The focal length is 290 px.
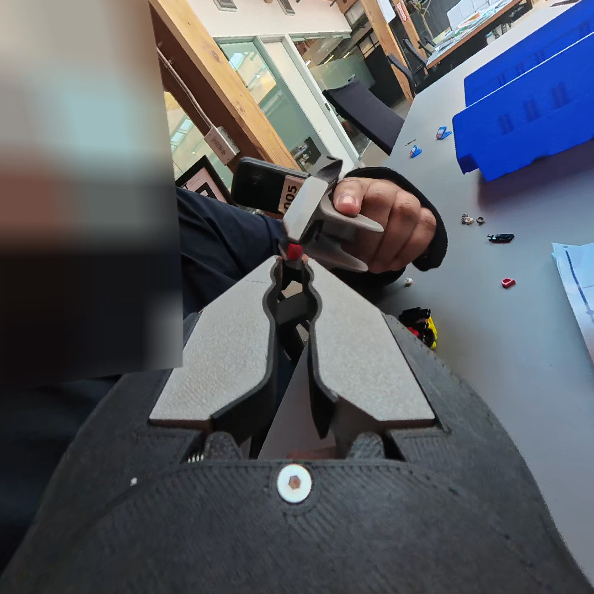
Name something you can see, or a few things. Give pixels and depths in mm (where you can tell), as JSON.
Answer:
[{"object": "black-and-yellow assembly", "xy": [419, 325]}, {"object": "grey table", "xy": [505, 370], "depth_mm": 194}]

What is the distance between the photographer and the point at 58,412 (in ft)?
0.84

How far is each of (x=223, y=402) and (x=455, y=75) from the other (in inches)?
66.74

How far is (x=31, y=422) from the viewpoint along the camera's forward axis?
0.791 feet

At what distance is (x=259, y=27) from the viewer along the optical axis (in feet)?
12.03

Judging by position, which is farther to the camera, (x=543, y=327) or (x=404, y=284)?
(x=404, y=284)

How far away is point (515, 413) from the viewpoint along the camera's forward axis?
17.3 cm

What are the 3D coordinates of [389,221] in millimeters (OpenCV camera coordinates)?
(72, -60, 221)

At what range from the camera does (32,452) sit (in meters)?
0.23

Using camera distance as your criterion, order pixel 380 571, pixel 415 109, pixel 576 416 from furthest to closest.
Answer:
pixel 415 109 → pixel 576 416 → pixel 380 571

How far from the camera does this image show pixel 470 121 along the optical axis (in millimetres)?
333

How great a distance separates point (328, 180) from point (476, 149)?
0.28 m

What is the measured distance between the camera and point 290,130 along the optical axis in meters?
4.37

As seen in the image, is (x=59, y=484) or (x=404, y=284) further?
(x=404, y=284)

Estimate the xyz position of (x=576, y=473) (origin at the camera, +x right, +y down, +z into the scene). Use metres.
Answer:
(0.131, 0.083, 0.140)

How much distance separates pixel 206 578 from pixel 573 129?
0.47 m

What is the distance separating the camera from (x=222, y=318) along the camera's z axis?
0.306 feet

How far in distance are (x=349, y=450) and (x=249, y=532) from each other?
3.9cm
